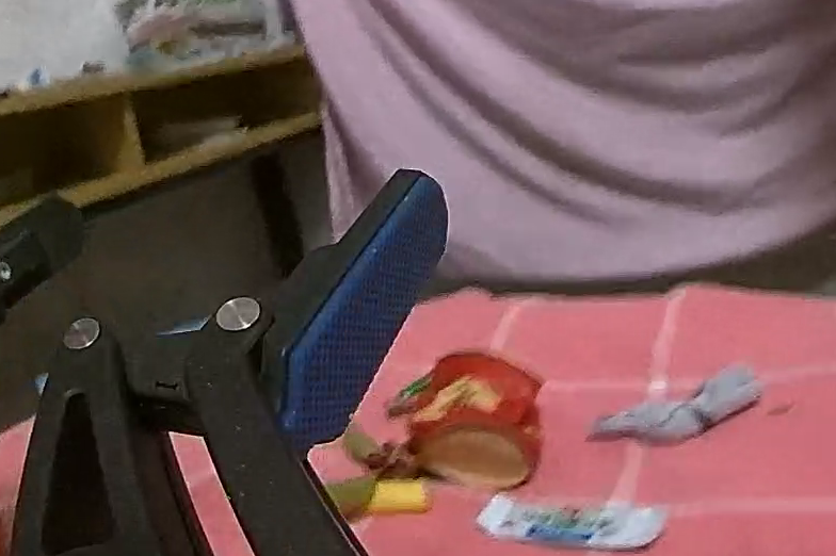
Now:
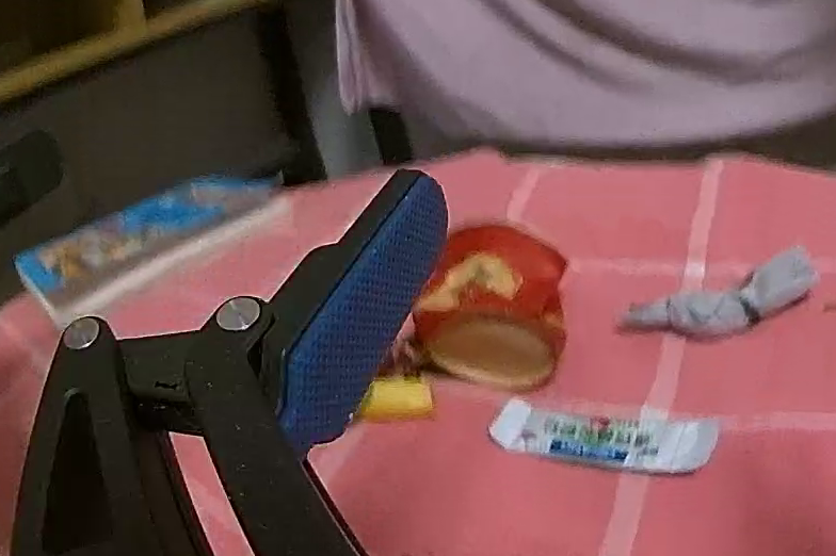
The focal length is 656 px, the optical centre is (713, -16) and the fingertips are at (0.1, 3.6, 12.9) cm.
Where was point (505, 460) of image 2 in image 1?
[489, 543]
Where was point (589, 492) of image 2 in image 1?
out of view
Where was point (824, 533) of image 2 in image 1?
out of view
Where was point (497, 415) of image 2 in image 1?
[483, 509]
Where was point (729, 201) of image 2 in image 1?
[689, 324]
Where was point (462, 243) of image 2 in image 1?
[448, 368]
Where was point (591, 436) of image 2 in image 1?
[562, 522]
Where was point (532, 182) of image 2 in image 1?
[513, 316]
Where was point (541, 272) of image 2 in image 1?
[519, 390]
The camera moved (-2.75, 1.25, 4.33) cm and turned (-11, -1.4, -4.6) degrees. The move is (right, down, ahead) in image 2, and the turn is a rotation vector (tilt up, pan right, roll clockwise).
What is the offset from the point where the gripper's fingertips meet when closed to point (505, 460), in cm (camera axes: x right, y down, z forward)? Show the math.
Match in image 1: (489, 543)
Lens distortion: too large to triangulate
Depth by eye ≈ 17.1 cm
Right of the camera ≈ -7.0 cm
Down from the camera ≈ 16.2 cm
Offset = (right, down, depth) − fingertips = (-7.0, 16.2, 17.1) − (0.1, 3.6, 12.9) = (-7.1, 12.6, 4.2) cm
Would the fingertips close on that exact spot? no
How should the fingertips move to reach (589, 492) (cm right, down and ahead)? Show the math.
Match in image 1: out of view, so can't triangulate
Depth by eye ≈ 15.9 cm
Right of the camera ≈ -3.9 cm
Down from the camera ≈ 16.1 cm
Offset = (right, down, depth) − fingertips = (-3.9, 16.1, 15.9) − (0.1, 3.6, 12.9) = (-4.0, 12.5, 3.0) cm
Would the fingertips close on that exact spot? no
